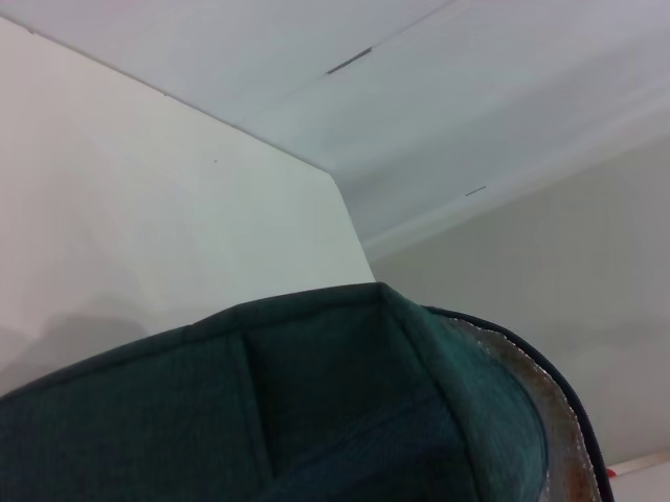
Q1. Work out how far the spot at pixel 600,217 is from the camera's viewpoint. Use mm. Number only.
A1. 1331

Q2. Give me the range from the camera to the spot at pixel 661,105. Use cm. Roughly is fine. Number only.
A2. 103

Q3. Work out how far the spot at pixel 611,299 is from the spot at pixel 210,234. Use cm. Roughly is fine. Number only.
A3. 112

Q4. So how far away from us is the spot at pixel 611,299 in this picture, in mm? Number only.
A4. 1351

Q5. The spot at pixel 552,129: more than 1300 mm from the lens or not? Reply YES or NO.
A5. NO

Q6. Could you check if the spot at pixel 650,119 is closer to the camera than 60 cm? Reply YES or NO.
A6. NO

